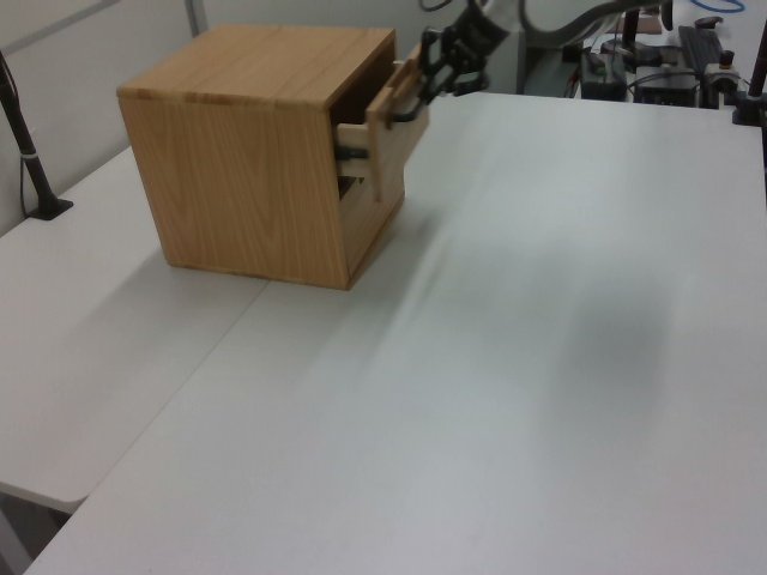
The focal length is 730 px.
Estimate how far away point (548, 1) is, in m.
0.905
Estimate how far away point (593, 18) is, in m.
0.900
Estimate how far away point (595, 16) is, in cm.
89.7
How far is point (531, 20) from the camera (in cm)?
92.7
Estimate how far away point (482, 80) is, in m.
1.145
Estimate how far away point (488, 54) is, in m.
1.103
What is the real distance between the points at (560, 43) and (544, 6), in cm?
5.2
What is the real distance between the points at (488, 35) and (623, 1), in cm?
23.7
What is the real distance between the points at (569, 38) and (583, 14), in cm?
3.4
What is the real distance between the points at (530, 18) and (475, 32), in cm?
15.8
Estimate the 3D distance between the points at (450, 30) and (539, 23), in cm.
21.9
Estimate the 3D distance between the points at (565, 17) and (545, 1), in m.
0.031
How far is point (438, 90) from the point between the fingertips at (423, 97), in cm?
3.5
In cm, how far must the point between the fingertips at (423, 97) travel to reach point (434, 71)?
5.8
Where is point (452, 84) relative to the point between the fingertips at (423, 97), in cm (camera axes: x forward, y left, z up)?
-4.2, -4.3, 1.0
